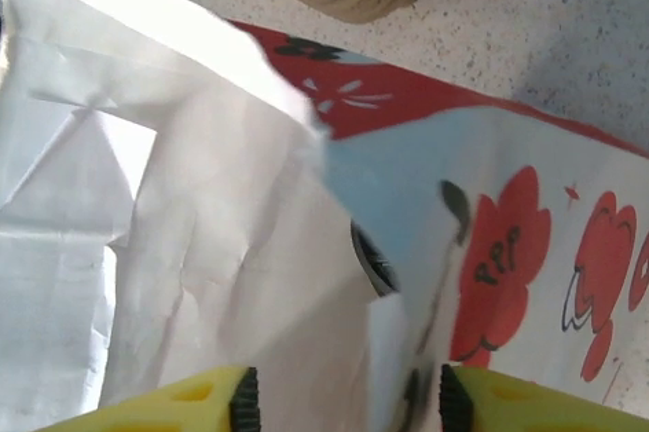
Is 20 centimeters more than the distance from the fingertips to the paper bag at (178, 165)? Yes.
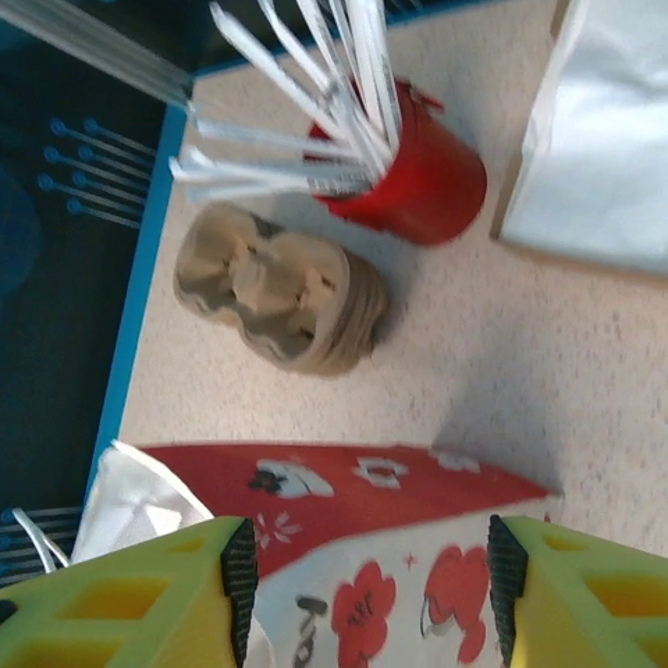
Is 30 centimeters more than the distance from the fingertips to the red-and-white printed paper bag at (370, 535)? Yes.
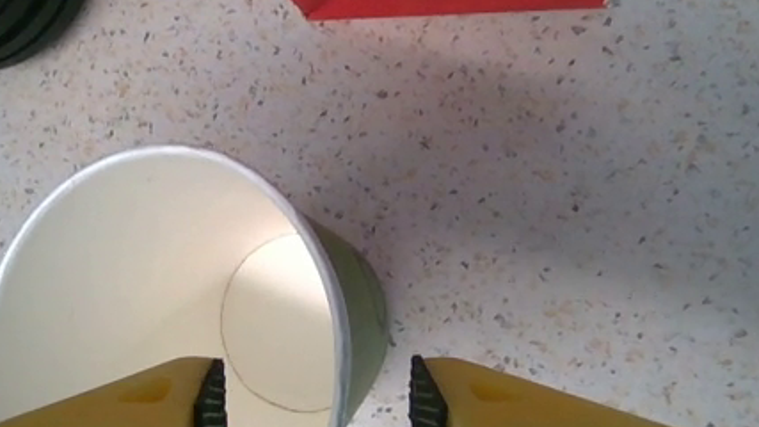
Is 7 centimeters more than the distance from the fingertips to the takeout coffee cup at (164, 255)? No.
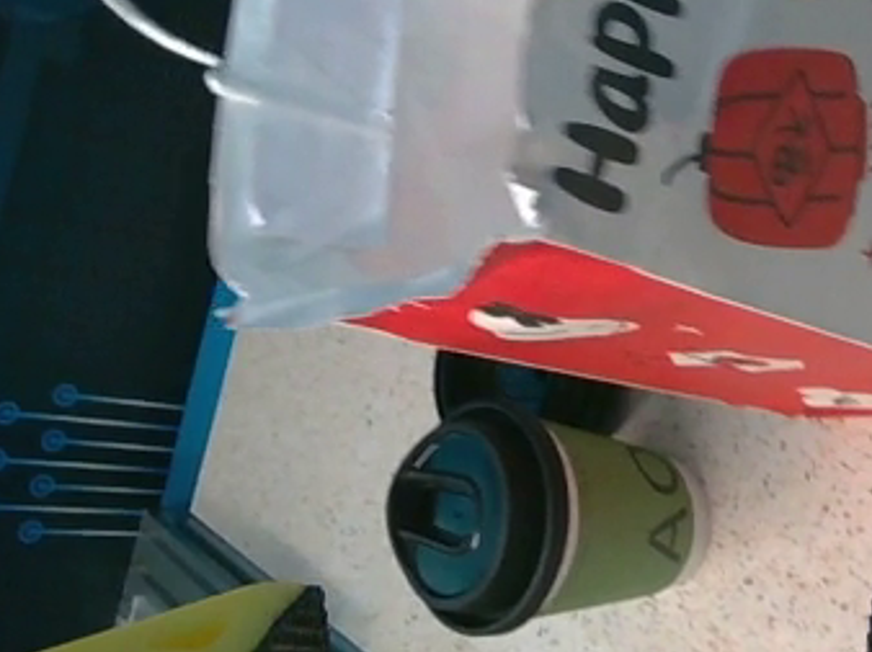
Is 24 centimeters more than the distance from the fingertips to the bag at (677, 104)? Yes.
